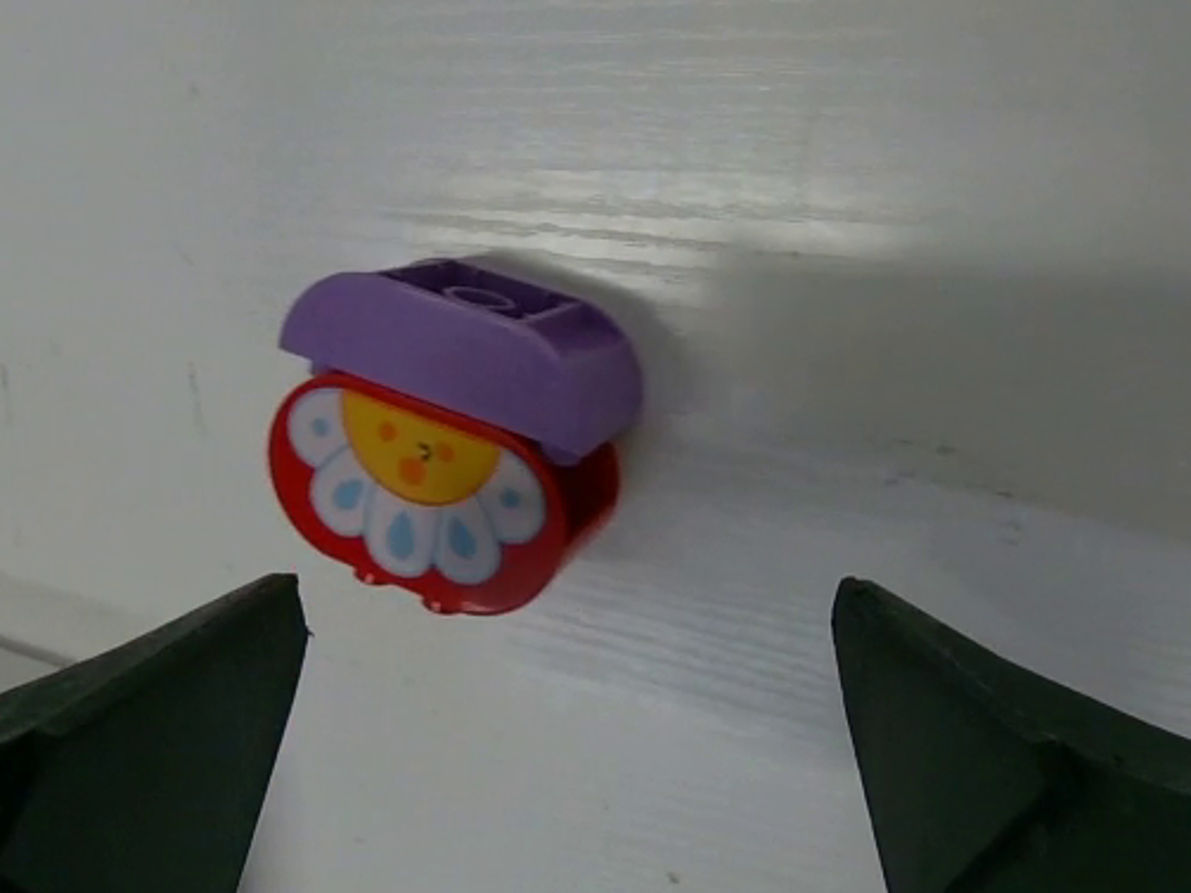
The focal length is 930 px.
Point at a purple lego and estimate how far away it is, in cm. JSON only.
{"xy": [481, 344], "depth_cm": 15.6}
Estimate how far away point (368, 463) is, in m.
0.17
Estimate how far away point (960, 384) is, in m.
0.16
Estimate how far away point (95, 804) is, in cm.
8.9
